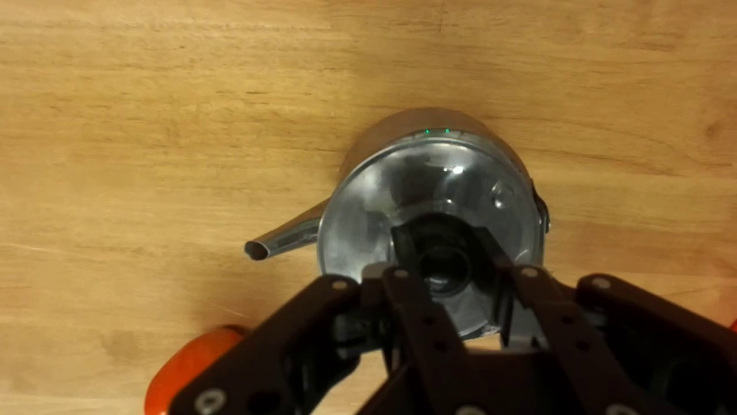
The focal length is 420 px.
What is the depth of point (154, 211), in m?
0.29
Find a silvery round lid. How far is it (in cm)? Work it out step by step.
Position in the image: (446, 173)
Endpoints: (323, 213), (533, 191)
Size in the image = sqrt((533 - 323)^2 + (213 - 191)^2) = 211 px
True size: about 8.6 cm
Distance from the camera = focal length * true size / size in the image = 420 * 8.6 / 211 = 17.1 cm
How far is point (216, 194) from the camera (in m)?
0.29
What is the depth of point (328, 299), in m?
0.11
